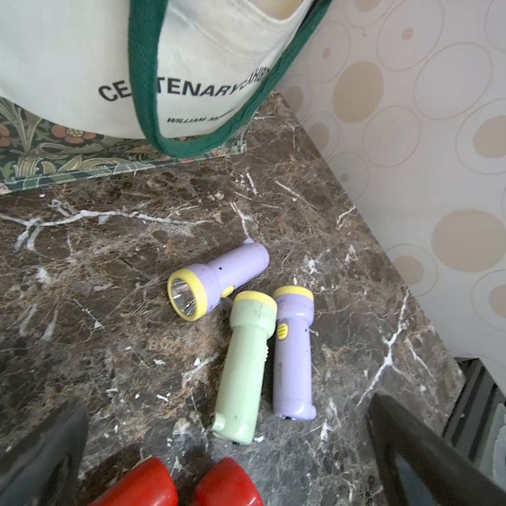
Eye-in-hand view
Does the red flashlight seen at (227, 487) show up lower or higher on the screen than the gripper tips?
In the photo, the red flashlight seen at (227, 487) appears lower than the gripper tips.

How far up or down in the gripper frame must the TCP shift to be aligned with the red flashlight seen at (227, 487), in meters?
The TCP, moving up or down in the tool frame to center on the red flashlight seen at (227, 487), needs to go 0.134 meters down.

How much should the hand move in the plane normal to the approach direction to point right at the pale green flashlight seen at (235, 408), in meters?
Aligning the claw with the pale green flashlight seen at (235, 408) in the gripper frame takes 0.007 meters right and 0.119 meters down.

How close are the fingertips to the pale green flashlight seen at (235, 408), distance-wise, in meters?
About 0.148 meters from the pale green flashlight seen at (235, 408).

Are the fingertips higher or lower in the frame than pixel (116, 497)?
The fingertips are higher in the frame.

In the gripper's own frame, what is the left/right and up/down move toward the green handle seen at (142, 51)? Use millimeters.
The in-plane displacement from the gripper axis to the green handle seen at (142, 51) amounts to 46 millimeters left and 110 millimeters up.

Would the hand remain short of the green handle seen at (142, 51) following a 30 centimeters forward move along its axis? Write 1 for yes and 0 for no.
0

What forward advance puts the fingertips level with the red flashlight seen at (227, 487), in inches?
Looks like 1.7 inches.

